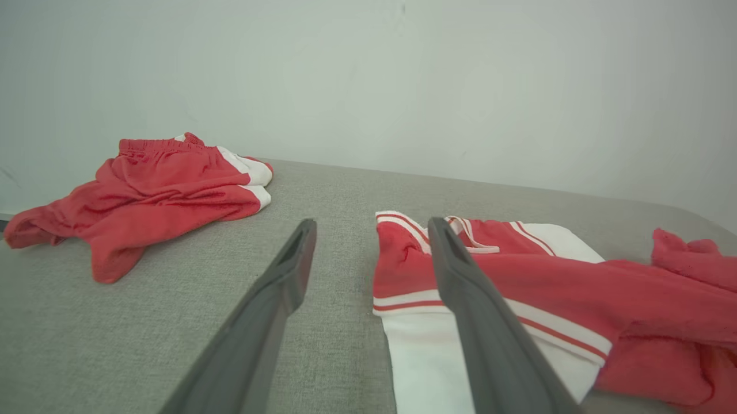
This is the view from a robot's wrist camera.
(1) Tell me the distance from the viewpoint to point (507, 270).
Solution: 198mm.
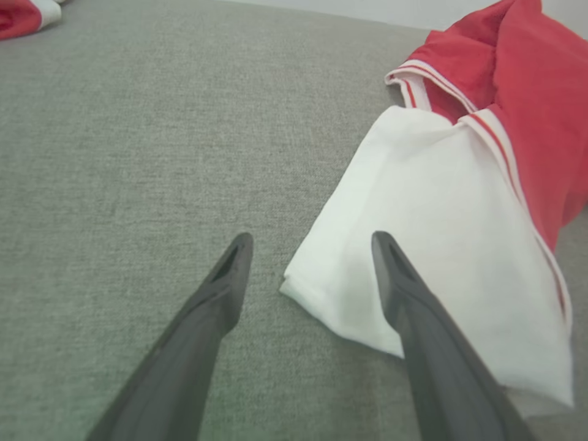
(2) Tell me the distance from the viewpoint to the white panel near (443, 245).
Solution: 123mm.
